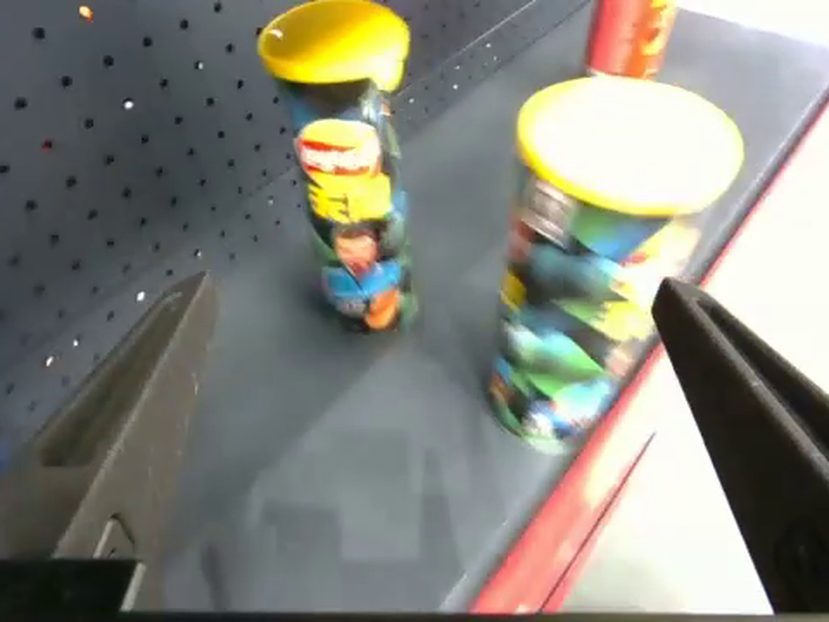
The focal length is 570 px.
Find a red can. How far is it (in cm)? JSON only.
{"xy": [629, 50], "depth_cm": 49.7}
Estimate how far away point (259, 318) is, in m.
0.429
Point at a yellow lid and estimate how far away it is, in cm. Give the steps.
Location: (626, 139)
Opposite edges: (519, 123), (738, 167)
Apparent size = √((738 - 519)² + (167 - 123)²) = 223 px
Actual size ≈ 7.6 cm
Distance = focal length · actual size / apparent size = 570 · 7.6 / 223 = 19.4 cm
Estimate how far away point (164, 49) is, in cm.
34.4
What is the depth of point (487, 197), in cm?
49.5
